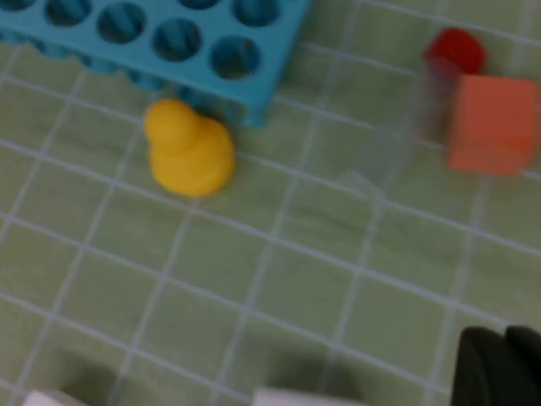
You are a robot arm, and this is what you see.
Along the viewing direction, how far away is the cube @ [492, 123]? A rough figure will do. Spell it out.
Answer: thirty-one centimetres
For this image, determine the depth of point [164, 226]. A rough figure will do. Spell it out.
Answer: thirty-four centimetres
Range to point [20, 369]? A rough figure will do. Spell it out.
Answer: thirty-one centimetres
